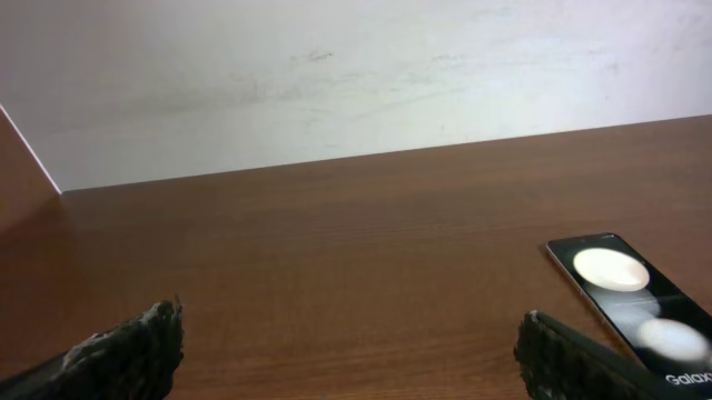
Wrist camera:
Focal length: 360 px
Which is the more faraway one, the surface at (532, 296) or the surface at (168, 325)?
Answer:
The surface at (532, 296)
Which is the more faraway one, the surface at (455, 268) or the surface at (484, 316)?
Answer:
The surface at (455, 268)
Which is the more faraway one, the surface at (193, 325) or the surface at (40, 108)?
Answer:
The surface at (40, 108)
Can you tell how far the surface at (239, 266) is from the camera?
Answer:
40.8 cm
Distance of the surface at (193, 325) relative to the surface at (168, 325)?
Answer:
28.6 cm
